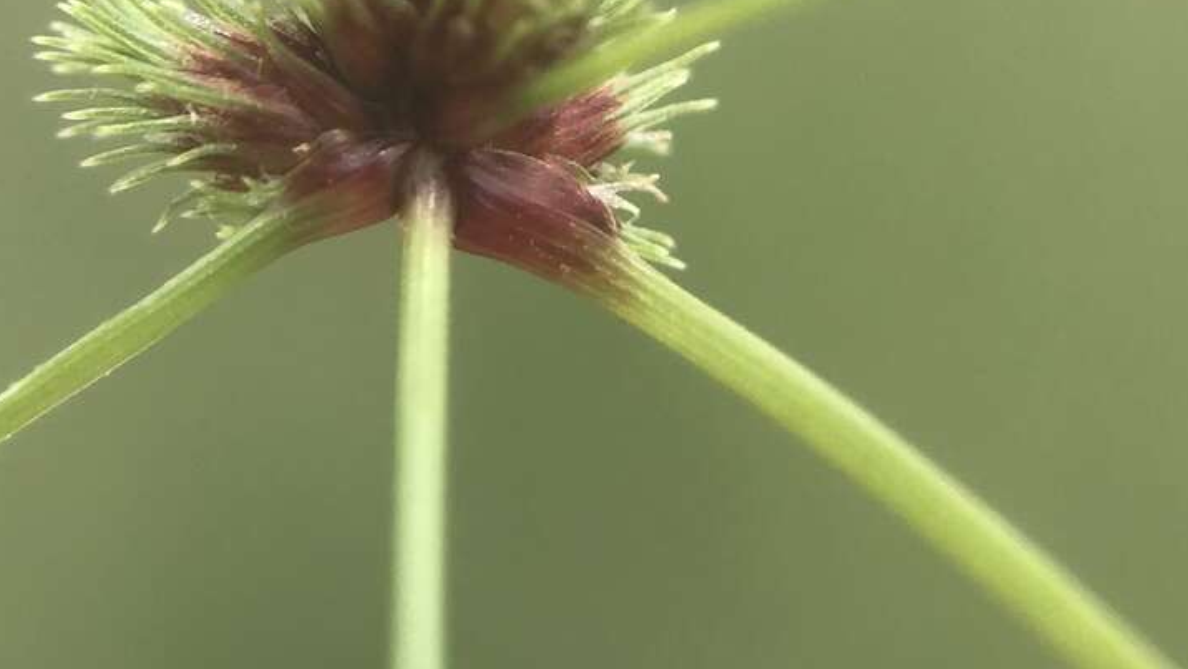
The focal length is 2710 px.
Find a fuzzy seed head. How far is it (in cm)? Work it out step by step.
Position in the image: (392, 9)
Endpoints: (58, 15), (649, 9)
Apparent size = √((649 - 58)² + (15 - 9)²) = 591 px
Physical size ≈ 1.1 cm
Depth = focal length × physical size / apparent size = 2710 × 1.1 / 591 = 5.0 cm
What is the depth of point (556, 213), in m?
0.049
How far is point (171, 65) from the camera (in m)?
0.049
